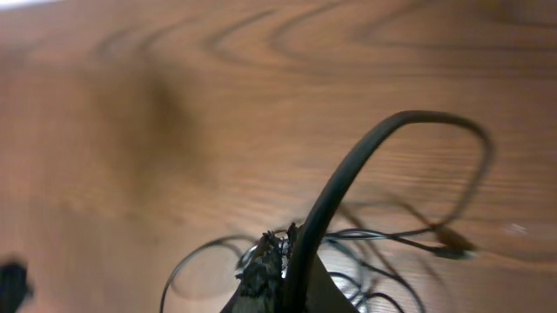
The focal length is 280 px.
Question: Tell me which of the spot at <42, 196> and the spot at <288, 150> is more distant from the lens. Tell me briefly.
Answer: The spot at <42, 196>.

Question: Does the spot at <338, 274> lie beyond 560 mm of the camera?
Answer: no

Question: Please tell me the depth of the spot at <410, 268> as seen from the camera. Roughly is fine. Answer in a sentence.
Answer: It's roughly 303 mm from the lens.

